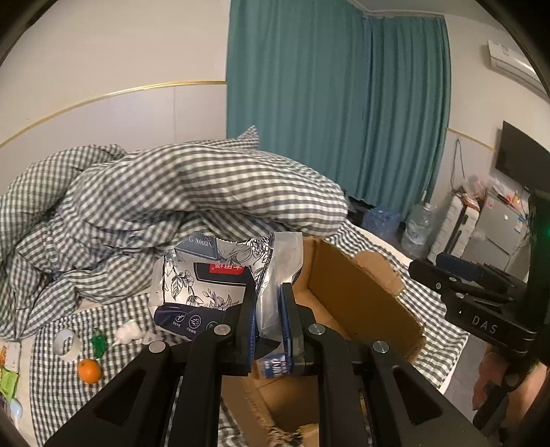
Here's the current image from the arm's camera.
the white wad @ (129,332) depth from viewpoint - 0.326 meters.
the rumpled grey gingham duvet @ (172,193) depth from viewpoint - 0.392 meters.
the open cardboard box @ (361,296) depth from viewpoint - 0.334 meters.
